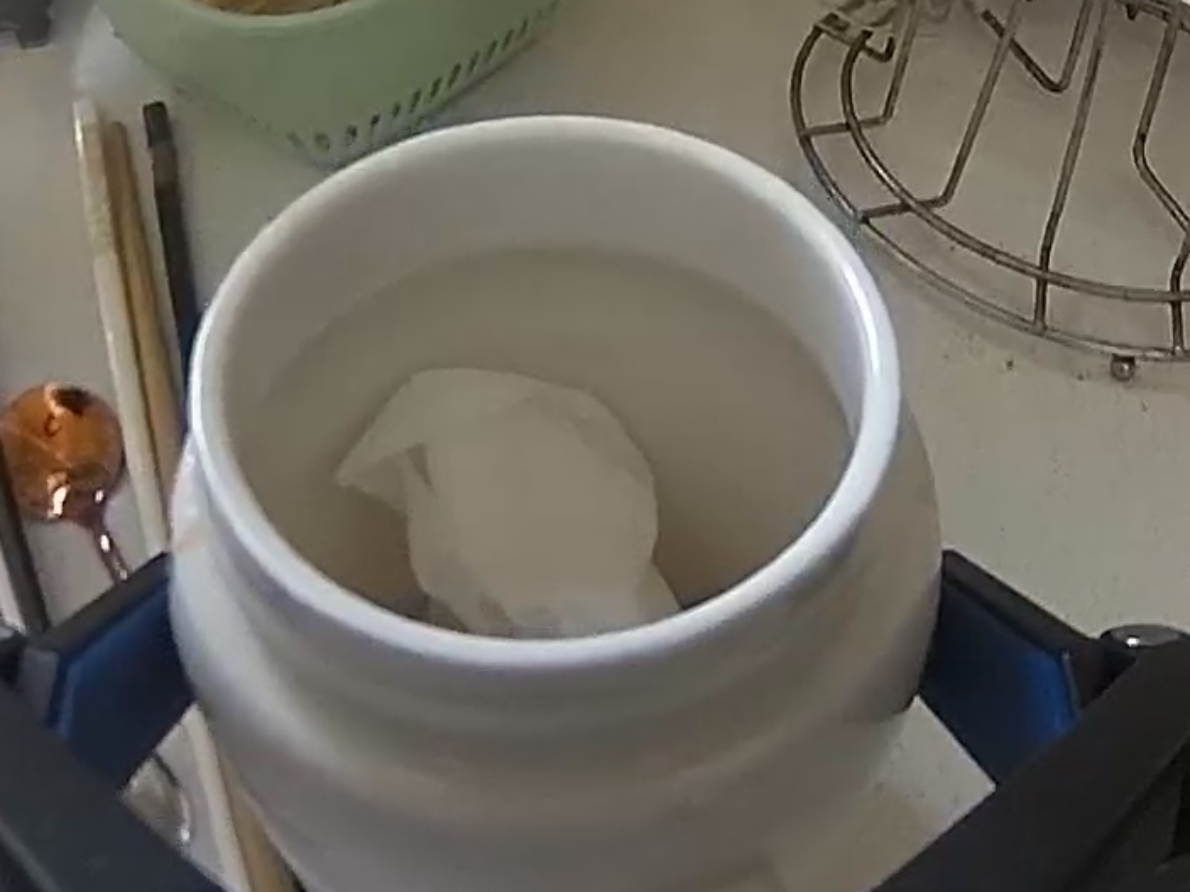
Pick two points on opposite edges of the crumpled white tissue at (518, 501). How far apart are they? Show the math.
True size ≈ 2.6 cm
Opposite edges: (401, 525), (652, 475)
Apparent size = √((652 - 401)² + (525 - 475)²) = 256 px
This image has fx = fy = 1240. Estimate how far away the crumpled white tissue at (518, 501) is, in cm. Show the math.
Depth = focal length · true size / apparent size = 1240 · 2.6 / 256 = 12.6 cm
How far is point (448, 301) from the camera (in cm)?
12.6
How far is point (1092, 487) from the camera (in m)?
0.244
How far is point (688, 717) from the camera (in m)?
0.087
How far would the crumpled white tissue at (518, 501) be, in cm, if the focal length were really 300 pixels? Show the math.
Depth = focal length · true size / apparent size = 300 · 2.6 / 256 = 3.0 cm
